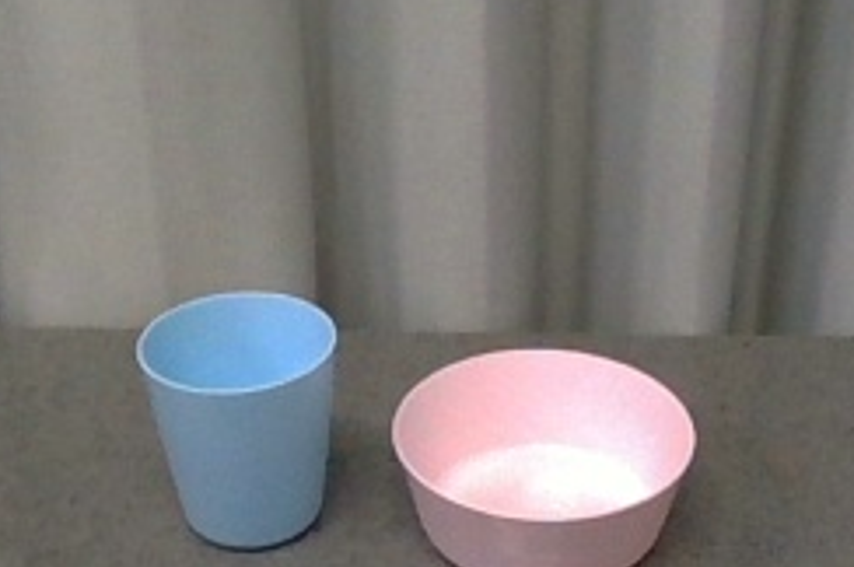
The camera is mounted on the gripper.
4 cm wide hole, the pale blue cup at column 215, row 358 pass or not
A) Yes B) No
B)
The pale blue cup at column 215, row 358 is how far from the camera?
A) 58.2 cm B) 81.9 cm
A)
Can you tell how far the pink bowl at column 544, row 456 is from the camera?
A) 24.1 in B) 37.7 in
A)
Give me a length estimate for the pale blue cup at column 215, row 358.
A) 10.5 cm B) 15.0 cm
A)
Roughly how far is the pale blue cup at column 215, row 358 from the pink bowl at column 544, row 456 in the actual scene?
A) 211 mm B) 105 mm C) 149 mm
C)
